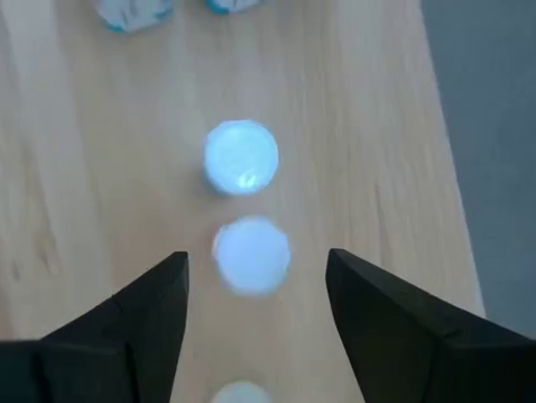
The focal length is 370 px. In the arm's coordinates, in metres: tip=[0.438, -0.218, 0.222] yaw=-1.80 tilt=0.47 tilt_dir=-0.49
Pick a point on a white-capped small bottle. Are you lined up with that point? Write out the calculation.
White-capped small bottle: pixel (251, 257)
Going straight down, the gripper lands at: (245, 262)
Error right in the picture: about 0.003 m
Error up in the picture: about 0.002 m
Picture right, in the arm's axes = (cos(yaw), sin(yaw)) = (cos(-1.80), sin(-1.80)) = (-0.227, -0.974)
Picture up, in the arm's axes = (-sin(yaw), cos(yaw)) = (0.974, -0.227)
Move = error right * picture right + error up * picture up = 0.003 * (-0.227, -0.974) + 0.002 * (0.974, -0.227) = (0.001, -0.003) m
New position = tip + move = (0.438, -0.218) + (0.001, -0.003) = (0.439, -0.221) m
Length of the move = sqrt(0.001^2 + (-0.003)^2) = 0.003 m
Lined up (within 0.02 m)? 0.003 < 0.02, so yes
